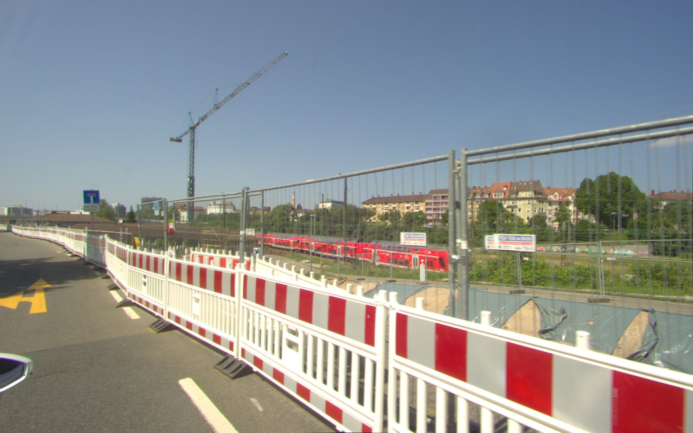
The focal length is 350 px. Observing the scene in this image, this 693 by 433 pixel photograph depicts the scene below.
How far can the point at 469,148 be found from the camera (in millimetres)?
2221

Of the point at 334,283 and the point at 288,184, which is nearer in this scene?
the point at 288,184

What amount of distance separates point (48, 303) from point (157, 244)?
2170mm

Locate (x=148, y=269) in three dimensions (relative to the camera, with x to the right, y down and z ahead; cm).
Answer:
(-341, 76, 608)

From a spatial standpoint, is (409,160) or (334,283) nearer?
(409,160)

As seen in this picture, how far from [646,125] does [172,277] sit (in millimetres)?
5627

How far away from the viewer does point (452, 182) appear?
2.25m

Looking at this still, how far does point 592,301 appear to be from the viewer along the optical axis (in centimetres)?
1187

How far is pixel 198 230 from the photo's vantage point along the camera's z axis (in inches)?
2732

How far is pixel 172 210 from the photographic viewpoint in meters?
7.19

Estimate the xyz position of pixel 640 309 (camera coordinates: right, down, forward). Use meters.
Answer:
(8.60, 2.43, 10.38)

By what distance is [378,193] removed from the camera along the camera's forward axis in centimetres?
288

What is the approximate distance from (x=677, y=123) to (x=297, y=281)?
91.9ft

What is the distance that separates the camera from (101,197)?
16.4 m

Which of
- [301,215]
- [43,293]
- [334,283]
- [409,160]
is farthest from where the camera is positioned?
[334,283]

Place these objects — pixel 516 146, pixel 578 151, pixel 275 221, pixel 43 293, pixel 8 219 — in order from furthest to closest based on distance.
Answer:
pixel 8 219 → pixel 43 293 → pixel 275 221 → pixel 516 146 → pixel 578 151

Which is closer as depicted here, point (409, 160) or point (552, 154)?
point (552, 154)

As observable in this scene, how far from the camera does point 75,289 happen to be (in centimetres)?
836

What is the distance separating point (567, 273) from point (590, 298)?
4.85 metres

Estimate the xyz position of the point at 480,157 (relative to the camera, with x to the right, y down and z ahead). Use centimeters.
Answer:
(84, -40, 223)

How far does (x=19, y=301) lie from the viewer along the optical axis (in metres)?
7.02

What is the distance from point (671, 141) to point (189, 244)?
6919 millimetres

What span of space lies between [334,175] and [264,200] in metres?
2.19
